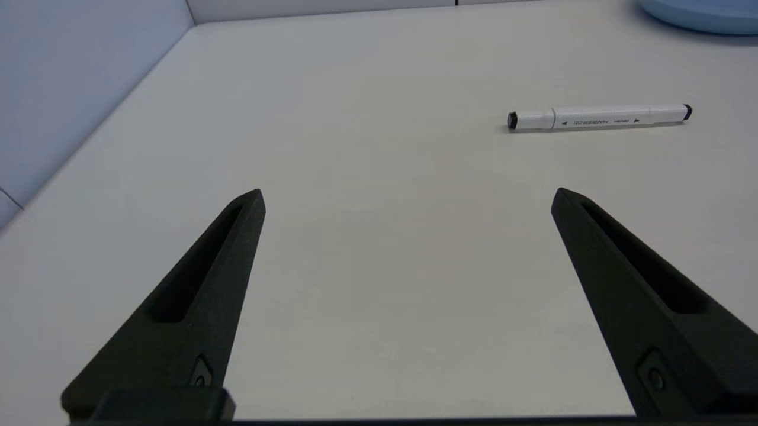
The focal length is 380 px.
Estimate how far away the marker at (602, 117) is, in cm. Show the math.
Actual size: about 15.5 cm
Edges: (507, 122), (692, 113)
Apparent size = sqrt((692 - 507)^2 + (122 - 113)^2) = 185 px
Distance from the camera = focal length * actual size / apparent size = 380 * 15.5 / 185 = 31.8 cm
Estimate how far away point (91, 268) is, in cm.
25.7
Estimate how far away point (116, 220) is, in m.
0.29
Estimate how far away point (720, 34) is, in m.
0.45
